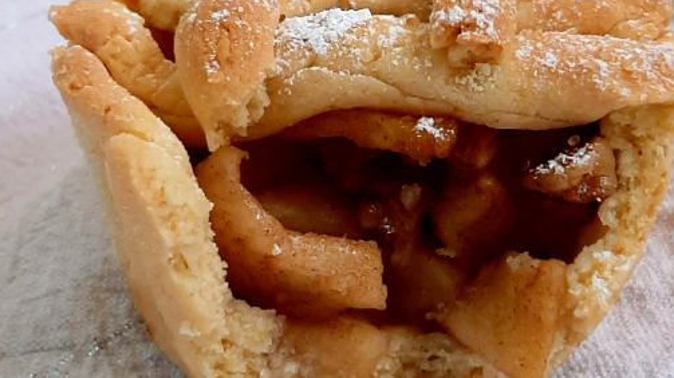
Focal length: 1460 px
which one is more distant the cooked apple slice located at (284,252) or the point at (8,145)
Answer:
The point at (8,145).
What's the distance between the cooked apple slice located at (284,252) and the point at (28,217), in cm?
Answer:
About 4.8 cm.
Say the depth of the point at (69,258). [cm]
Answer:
About 18.0 cm.
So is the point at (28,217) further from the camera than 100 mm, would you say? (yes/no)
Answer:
Yes.
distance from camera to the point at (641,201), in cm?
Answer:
About 16.6 cm.
